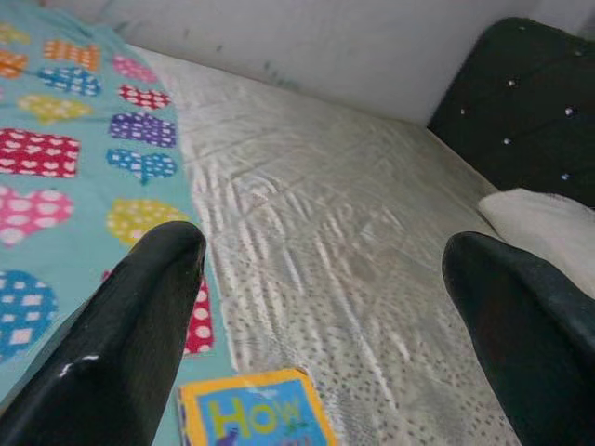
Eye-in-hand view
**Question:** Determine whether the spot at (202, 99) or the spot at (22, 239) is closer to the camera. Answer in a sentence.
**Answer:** Checking the spot at (202, 99) against the spot at (22, 239), the one with less depth is the spot at (22, 239).

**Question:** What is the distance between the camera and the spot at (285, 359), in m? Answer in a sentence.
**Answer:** The distance between the lens and the spot at (285, 359) is 0.502 metres.

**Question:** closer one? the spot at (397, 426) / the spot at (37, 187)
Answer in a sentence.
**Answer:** Between the spot at (37, 187) and the spot at (397, 426), the nearer to the camera turns out to be the spot at (397, 426).

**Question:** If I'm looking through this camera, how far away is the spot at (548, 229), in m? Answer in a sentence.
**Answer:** From the lens, the spot at (548, 229) is about 1.031 metres away.

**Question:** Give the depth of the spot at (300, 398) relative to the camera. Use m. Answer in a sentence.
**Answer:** In camera coordinates, the spot at (300, 398) has a depth of 0.461 metres.

